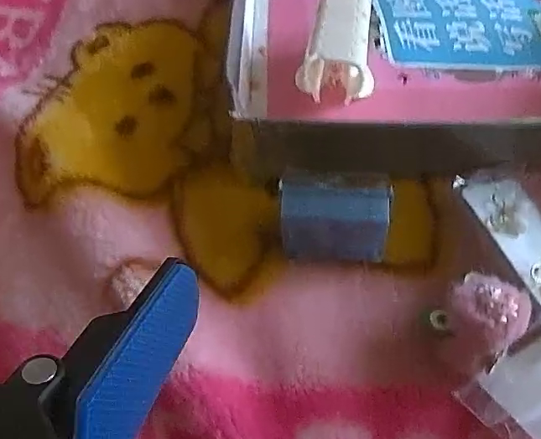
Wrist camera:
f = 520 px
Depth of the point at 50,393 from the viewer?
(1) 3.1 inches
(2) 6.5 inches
1
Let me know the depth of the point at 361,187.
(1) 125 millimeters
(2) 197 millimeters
2
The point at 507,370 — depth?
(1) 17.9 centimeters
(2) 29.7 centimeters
1
